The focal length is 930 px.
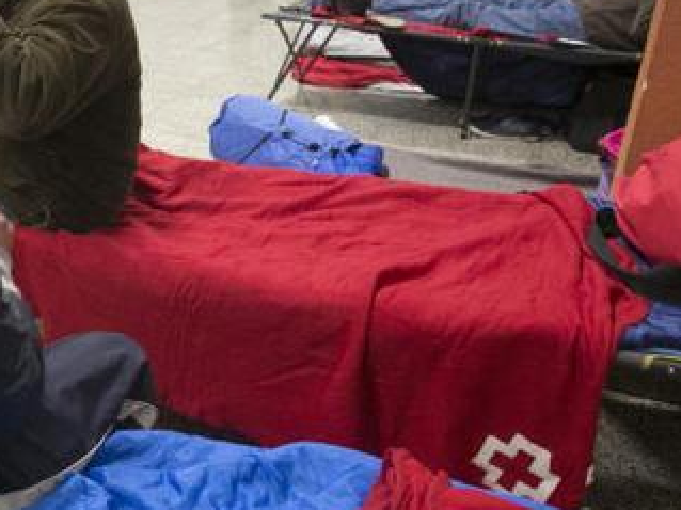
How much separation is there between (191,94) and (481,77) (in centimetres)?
135

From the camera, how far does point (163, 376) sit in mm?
2030

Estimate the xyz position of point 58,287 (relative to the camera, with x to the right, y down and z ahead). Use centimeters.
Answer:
(-64, 8, 205)

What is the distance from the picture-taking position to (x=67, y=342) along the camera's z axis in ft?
5.38

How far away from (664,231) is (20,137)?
1399mm

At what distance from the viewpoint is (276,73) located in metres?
5.15

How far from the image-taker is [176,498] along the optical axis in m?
1.49

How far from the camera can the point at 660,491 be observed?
7.47 ft

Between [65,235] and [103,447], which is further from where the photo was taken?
[65,235]

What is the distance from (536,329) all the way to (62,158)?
1.03 metres

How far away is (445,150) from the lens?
4264 mm

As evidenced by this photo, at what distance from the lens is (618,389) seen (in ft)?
8.79

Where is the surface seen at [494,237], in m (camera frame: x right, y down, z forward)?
(0.33, -0.04, 2.25)

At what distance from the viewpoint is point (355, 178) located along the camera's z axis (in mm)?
2524

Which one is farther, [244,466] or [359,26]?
[359,26]

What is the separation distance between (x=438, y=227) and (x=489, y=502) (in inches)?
40.0

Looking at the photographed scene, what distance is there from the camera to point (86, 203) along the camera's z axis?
6.72 ft

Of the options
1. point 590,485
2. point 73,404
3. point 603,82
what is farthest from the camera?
point 603,82

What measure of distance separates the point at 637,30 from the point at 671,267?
2.16m

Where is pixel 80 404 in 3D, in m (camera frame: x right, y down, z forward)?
(-0.44, 0.25, 1.53)

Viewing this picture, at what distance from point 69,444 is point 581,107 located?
3.40 meters

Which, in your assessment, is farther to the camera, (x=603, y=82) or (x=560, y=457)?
(x=603, y=82)

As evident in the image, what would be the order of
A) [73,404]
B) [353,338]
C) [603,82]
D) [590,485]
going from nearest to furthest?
[73,404], [353,338], [590,485], [603,82]
